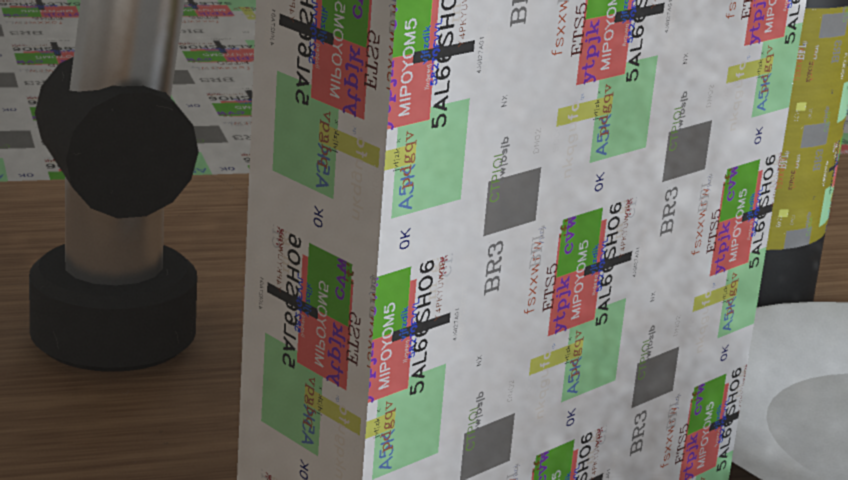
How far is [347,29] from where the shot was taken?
478 mm

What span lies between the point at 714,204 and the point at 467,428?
124mm

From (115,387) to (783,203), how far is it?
12.33 inches

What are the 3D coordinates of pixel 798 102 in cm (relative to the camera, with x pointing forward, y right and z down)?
(78.8, 16.8, -6.2)

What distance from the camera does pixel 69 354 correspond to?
734 mm

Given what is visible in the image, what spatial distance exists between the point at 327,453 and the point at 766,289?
0.355 meters

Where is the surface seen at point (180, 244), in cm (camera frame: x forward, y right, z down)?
(87.0, -12.1, 0.2)

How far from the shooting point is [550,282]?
0.549 m

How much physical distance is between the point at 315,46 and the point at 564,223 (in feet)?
0.340

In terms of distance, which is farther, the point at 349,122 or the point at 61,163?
the point at 61,163

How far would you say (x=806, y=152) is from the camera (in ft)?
2.626

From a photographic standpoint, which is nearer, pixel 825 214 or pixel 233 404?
pixel 233 404

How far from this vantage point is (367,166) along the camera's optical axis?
0.484 m

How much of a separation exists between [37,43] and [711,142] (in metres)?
3.475

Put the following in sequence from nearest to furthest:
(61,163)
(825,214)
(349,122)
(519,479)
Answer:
(349,122) < (519,479) < (61,163) < (825,214)

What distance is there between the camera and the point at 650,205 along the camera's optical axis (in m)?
0.573

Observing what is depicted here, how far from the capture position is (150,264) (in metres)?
0.742

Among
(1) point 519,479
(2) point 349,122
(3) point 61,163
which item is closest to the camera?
(2) point 349,122

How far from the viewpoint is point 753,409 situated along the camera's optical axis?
2.421 ft

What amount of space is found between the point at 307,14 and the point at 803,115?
1.196 ft

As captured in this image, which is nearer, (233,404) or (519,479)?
(519,479)

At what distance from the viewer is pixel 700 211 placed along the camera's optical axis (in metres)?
0.594

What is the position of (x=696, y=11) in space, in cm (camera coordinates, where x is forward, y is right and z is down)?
(55.5, 8.6, -7.2)
